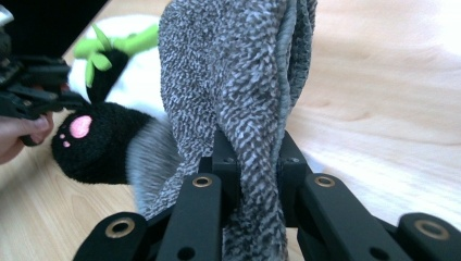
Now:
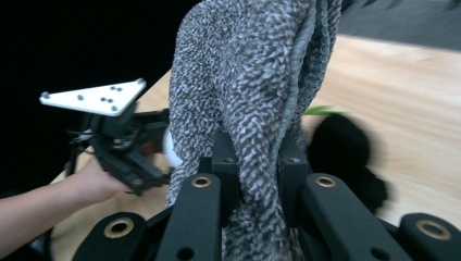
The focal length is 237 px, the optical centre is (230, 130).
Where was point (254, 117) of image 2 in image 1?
moved
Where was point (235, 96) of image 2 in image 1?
moved
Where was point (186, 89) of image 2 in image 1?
moved
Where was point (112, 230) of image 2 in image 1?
on the gripper
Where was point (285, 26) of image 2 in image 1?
moved
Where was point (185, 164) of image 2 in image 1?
moved
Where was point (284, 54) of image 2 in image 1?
moved
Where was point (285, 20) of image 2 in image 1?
moved
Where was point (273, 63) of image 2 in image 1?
moved
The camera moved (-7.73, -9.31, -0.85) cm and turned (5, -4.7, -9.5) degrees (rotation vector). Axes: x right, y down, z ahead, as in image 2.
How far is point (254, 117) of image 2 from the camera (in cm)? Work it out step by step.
In image 1: it moved, so can't triangulate
Estimated depth ~ 7.8 cm
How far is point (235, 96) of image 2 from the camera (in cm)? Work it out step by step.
In image 1: it moved, so can't triangulate
Estimated depth ~ 8.1 cm
